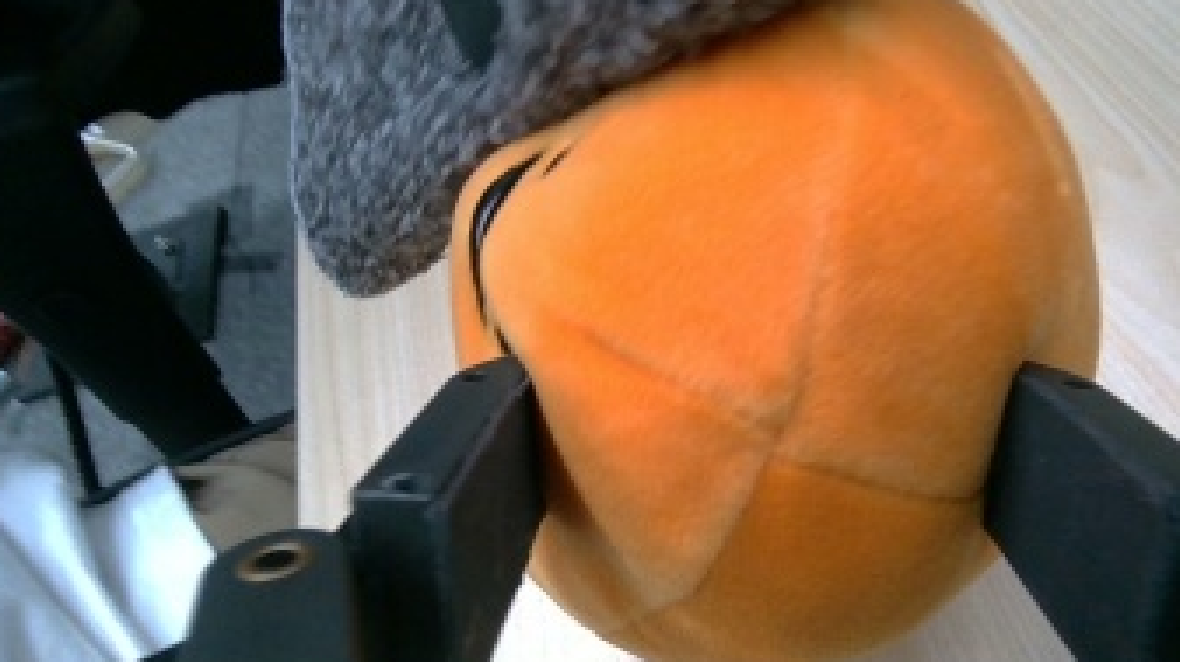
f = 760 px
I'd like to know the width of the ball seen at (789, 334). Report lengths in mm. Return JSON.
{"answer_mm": 71}
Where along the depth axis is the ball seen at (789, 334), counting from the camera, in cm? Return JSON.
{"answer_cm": 9.4}
